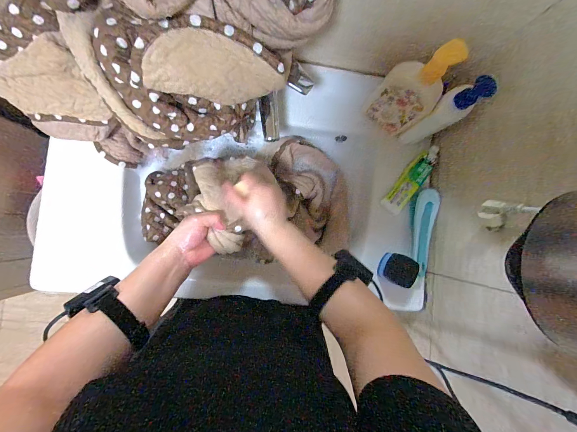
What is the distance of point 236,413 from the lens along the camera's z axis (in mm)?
317

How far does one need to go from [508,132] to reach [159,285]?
62.1 cm

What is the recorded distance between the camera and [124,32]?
327mm

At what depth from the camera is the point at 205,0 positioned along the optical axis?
291 millimetres

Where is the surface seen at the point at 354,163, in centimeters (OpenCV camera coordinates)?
(15.8, -12.6, 62.5)

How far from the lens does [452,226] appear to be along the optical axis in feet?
1.765

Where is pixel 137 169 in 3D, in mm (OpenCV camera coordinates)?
(-324, -99, 562)

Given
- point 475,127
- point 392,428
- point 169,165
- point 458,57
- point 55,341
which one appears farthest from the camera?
point 169,165

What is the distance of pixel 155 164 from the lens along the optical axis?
1.912 ft

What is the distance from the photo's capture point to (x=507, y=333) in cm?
39.6

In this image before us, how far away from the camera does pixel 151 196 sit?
533mm

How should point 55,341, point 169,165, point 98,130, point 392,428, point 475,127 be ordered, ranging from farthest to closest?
1. point 169,165
2. point 475,127
3. point 98,130
4. point 55,341
5. point 392,428

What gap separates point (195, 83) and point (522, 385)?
2.001 feet

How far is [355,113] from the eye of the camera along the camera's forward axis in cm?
59.7

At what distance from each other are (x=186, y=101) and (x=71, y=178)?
354 mm

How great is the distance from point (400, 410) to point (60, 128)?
2.108ft

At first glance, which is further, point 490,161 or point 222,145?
point 222,145

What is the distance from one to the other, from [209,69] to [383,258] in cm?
47.5

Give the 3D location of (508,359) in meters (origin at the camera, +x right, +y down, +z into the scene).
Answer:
(0.331, 0.217, 0.395)

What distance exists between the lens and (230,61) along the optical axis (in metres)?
0.322

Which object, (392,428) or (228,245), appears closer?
(392,428)

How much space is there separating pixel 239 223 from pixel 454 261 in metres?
0.430
